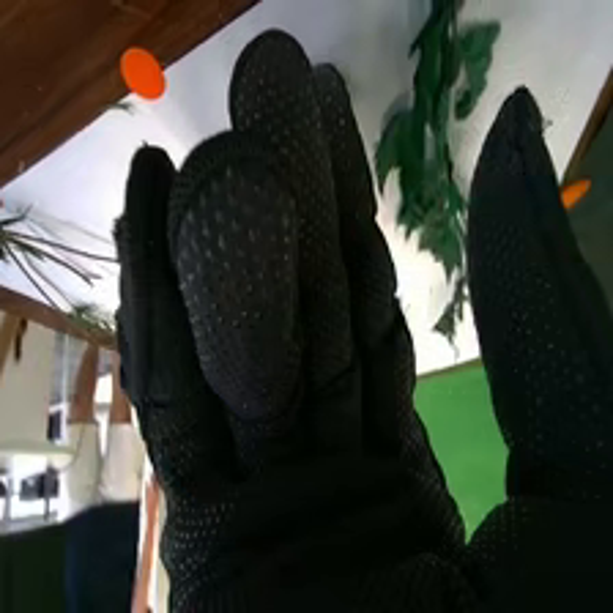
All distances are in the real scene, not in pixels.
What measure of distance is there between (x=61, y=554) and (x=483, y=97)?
999 millimetres

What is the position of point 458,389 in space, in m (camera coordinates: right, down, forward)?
(0.606, 0.196, 1.254)

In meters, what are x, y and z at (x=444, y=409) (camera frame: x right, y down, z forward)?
(0.551, 0.240, 1.257)

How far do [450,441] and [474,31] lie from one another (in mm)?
1280

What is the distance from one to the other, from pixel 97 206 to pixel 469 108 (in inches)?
7.10

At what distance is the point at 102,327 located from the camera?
22.9 centimetres

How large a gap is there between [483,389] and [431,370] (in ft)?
3.156

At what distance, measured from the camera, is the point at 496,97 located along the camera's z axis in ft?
0.436

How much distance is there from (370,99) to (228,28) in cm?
5.9

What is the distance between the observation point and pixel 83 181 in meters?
0.147

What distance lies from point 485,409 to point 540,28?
1.296m

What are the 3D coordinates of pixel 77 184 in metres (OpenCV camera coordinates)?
(-0.112, -0.032, 0.148)

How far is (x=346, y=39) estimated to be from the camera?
4.48 inches

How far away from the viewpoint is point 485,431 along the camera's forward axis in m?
1.210

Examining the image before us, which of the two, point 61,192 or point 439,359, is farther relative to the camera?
point 439,359

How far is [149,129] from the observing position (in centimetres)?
13.1

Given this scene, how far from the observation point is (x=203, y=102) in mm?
125

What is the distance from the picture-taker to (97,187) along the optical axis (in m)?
0.149

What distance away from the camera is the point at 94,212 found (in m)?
0.159
